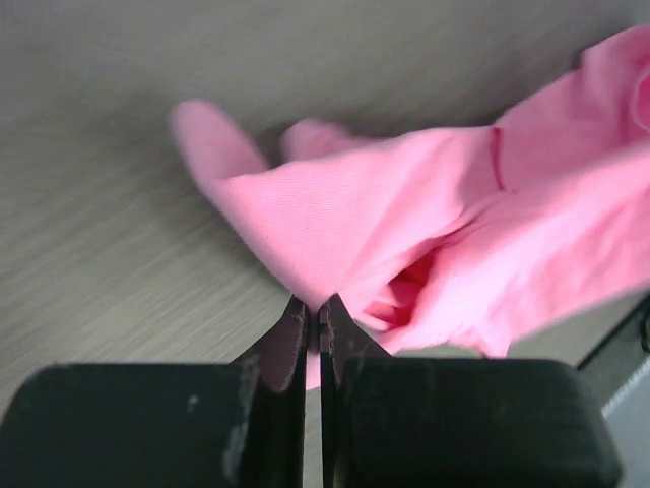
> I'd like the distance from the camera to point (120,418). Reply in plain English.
Approximately 3.1 centimeters.
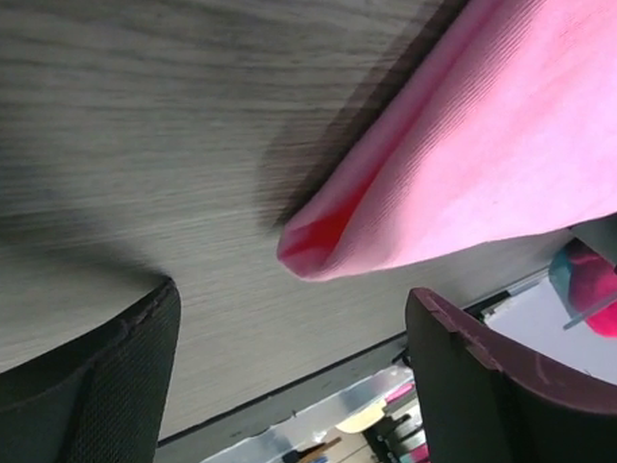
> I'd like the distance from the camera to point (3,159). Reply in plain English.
Approximately 7.9 centimeters.
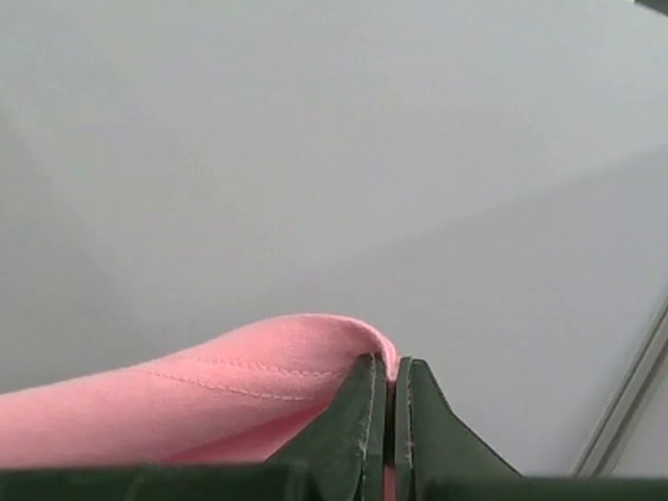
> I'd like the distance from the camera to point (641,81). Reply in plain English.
Approximately 65.9 centimeters.
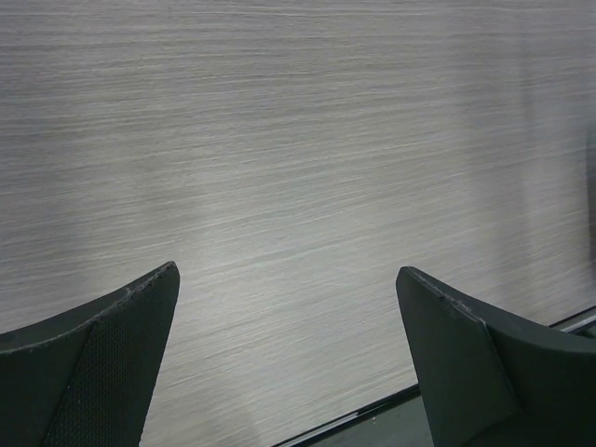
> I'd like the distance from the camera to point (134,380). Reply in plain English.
Approximately 10.7 centimeters.
